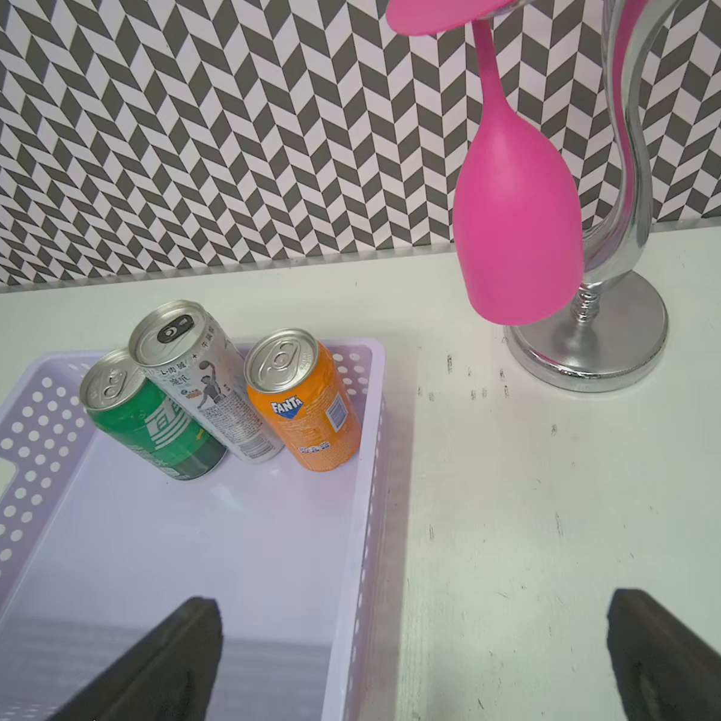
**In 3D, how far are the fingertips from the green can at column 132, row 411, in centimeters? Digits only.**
27.3

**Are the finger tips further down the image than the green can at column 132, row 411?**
yes

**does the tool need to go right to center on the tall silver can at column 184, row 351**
no

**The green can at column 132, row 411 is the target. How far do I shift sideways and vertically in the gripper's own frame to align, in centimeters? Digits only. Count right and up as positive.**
[-19.0, -6.3]

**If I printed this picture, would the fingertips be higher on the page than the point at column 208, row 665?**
yes

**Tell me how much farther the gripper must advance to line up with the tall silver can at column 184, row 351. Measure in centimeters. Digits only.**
17.9

